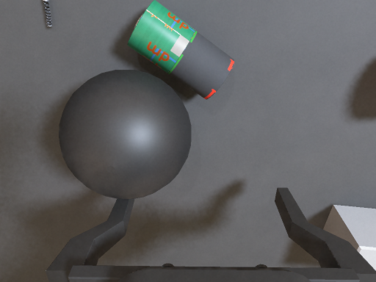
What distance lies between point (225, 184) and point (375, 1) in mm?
136

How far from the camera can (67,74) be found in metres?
0.17

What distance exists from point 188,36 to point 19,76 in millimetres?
108

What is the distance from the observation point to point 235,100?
0.575 feet

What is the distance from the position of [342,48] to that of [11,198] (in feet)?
0.81

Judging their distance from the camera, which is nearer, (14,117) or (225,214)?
(14,117)

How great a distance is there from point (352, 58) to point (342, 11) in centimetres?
2.7

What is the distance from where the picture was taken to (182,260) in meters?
0.24

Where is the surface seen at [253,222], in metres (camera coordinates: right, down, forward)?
(0.050, 0.062, 0.219)

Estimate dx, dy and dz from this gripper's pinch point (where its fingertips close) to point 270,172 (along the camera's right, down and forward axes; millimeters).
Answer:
(47, -10, 29)

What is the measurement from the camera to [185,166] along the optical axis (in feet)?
0.65

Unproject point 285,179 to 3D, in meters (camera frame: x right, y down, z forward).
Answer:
(0.068, 0.026, 0.200)

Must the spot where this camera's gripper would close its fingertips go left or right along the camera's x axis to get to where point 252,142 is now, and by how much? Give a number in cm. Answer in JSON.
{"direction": "right", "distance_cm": 3.3}

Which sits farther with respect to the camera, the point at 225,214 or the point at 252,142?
the point at 225,214

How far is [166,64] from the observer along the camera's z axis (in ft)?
0.47

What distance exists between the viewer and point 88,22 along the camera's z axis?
0.16 m

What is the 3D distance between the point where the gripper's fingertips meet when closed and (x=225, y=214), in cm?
5.6

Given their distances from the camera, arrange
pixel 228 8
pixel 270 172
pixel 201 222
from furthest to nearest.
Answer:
pixel 201 222, pixel 270 172, pixel 228 8

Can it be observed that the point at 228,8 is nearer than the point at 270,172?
Yes

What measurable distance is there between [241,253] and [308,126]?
0.12m

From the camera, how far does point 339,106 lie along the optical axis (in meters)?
0.17

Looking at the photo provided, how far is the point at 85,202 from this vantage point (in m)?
0.22

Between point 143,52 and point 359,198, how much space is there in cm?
17.9

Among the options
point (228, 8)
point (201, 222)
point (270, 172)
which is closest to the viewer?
point (228, 8)

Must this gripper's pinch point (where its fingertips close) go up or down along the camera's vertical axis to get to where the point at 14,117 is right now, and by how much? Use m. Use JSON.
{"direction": "up", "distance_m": 0.046}

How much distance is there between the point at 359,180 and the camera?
0.20m

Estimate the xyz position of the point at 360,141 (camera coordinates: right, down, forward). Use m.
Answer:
(0.111, 0.000, 0.185)
